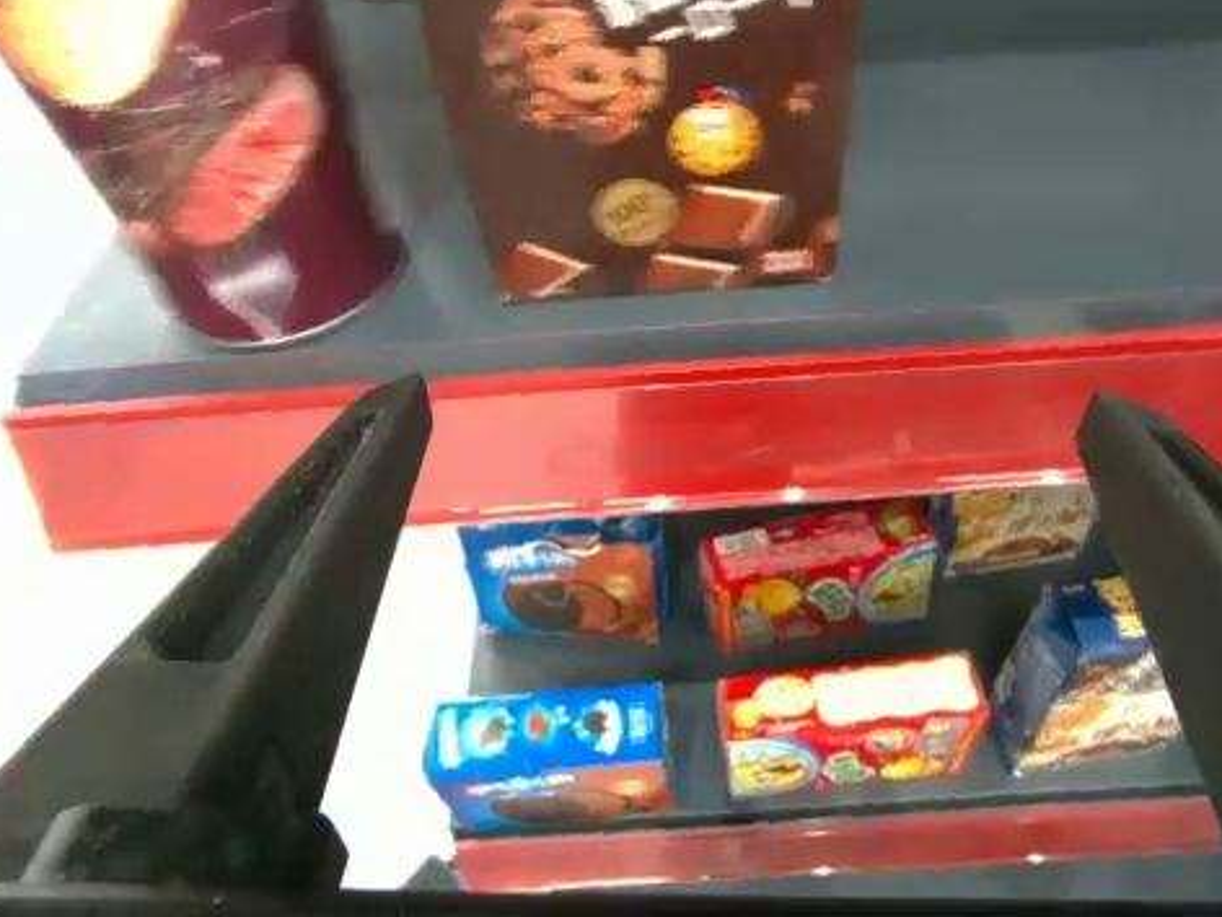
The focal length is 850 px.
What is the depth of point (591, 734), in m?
0.46
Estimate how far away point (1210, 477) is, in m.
0.10
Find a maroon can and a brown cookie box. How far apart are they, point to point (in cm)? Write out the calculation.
Maroon can: at (234, 167), depth ≈ 18.5 cm
Brown cookie box: at (648, 128), depth ≈ 18.2 cm
Gap across the image ≈ 9.2 cm
Depth gap = 18.5 - 18.2 = 0.3 cm
Total distance = sqrt(gap across the image^2 + depth gap^2) = sqrt(9.2^2 + 0.3^2) = 9.2 cm
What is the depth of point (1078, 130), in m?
0.26
